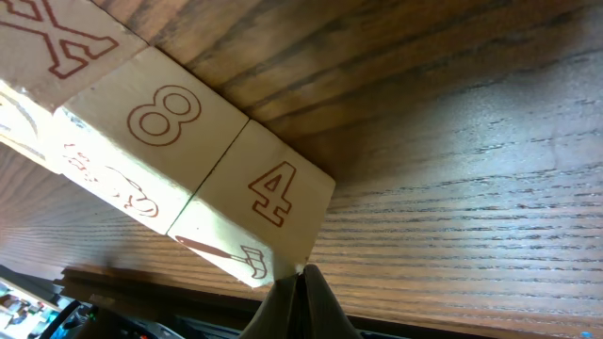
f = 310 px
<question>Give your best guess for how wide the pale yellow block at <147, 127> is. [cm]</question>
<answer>3.3</answer>
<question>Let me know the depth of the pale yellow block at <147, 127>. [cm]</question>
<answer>7.2</answer>
